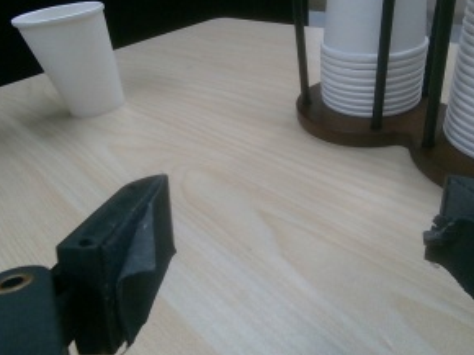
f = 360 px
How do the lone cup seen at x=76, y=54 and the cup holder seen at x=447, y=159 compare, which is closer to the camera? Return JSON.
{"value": "cup holder"}

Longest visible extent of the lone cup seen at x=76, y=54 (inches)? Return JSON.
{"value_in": 4.5}

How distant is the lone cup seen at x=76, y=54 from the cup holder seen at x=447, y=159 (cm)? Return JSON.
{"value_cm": 30.1}

